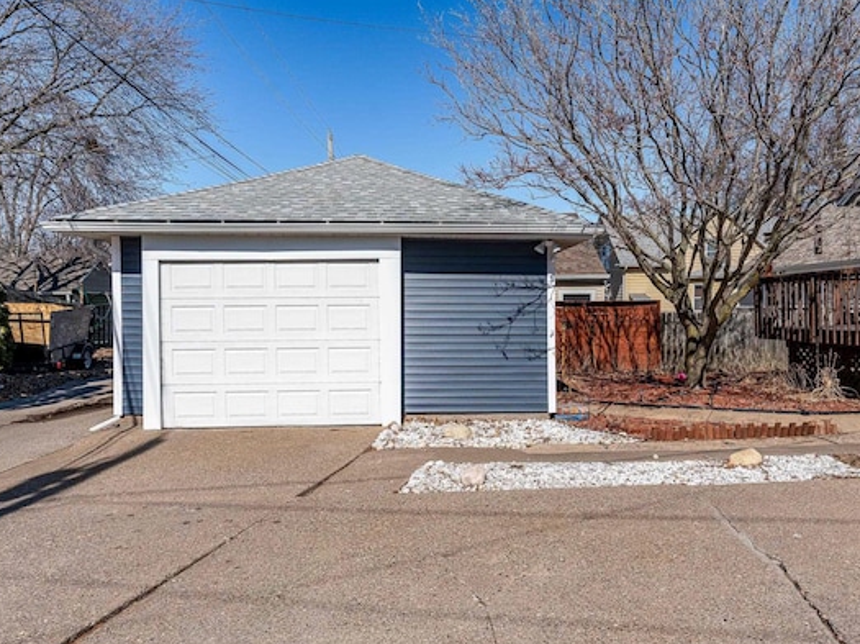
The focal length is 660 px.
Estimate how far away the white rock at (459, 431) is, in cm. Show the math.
Edges: (442, 430), (472, 433)
True span ≈ 35.9 cm
Span in the image = √((472 − 442)² + (433 − 430)²) = 30 px
Distance = focal length × true span / span in the image = 660 × 35.9 / 30 = 789.8 cm
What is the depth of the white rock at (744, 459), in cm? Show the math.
Edges: (726, 458), (763, 458)
True span ≈ 34.6 cm
Span in the image = 763 − 726 = 37 px
Distance = focal length × true span / span in the image = 660 × 34.6 / 37 = 617.2 cm
